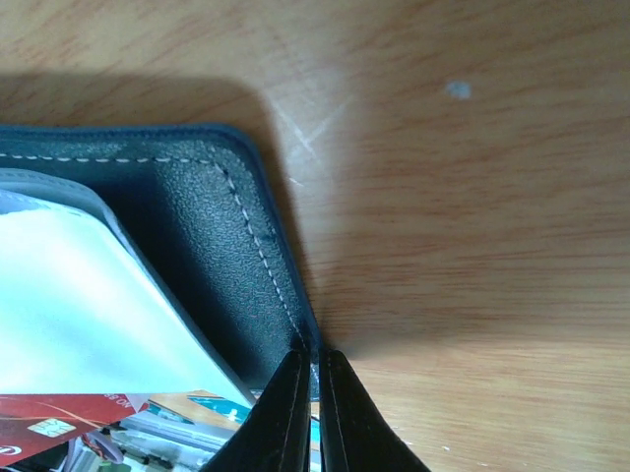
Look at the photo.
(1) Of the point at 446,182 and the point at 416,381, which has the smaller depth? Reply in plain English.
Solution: Looking at the point at 446,182 and the point at 416,381, what sits nearer the lens is the point at 446,182.
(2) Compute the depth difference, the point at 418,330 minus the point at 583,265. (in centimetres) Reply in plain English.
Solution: The depth offset of the point at 418,330 relative to the point at 583,265 is 2.6 cm.
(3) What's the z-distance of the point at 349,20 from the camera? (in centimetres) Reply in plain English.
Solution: The camera is separated from the point at 349,20 by 3.3 cm.
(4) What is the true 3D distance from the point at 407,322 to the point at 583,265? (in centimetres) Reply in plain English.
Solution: Measured point to point, the point at 407,322 and the point at 583,265 are 3.2 cm apart.
